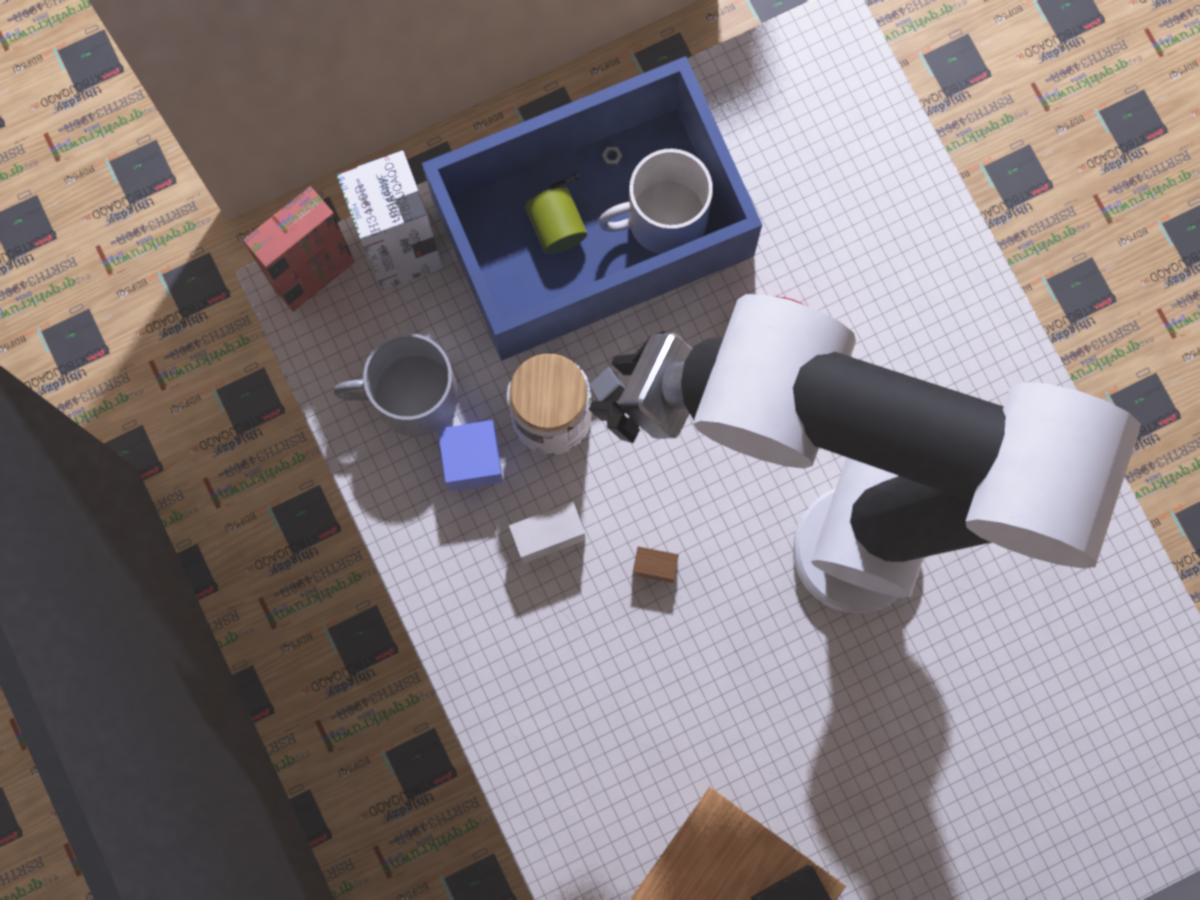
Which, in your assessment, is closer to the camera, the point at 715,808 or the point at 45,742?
the point at 45,742

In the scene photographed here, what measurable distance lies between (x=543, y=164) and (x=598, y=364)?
233 millimetres

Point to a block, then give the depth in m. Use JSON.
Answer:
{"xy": [607, 386], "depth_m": 1.808}

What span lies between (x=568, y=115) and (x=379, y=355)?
0.320 metres

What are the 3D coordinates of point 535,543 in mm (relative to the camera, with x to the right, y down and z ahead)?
(-67, 97, 2120)

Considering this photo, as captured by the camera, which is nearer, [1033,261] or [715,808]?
[715,808]

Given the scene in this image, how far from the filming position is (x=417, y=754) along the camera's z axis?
9.085 feet

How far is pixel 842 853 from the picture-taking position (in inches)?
83.27

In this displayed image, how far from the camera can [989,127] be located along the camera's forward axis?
292.8cm

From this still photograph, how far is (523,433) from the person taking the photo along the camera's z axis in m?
2.119

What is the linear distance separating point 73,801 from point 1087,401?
853mm

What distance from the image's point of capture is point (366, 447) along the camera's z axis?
2194 mm

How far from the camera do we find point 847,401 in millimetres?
1592

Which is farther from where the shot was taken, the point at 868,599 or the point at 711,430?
the point at 868,599

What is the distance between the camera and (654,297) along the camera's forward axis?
7.290ft

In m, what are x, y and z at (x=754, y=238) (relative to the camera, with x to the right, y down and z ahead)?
(0.163, -0.224, 2.155)

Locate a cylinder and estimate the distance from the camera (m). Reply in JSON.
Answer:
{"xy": [556, 220], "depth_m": 2.184}

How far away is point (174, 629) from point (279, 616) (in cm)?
31.9

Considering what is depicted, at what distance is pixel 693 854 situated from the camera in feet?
6.336
